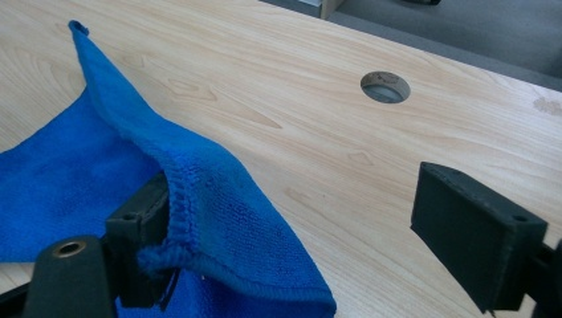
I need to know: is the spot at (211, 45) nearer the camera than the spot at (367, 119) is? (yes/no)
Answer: No.
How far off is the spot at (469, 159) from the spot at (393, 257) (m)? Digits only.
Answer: 0.116
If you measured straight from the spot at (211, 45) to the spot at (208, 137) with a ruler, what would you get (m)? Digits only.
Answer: 0.139
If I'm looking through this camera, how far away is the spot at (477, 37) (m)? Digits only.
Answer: 1.384
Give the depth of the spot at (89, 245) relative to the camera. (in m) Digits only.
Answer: 0.063
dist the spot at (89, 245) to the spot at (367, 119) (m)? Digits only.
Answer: 0.243
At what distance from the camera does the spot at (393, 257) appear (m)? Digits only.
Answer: 0.192
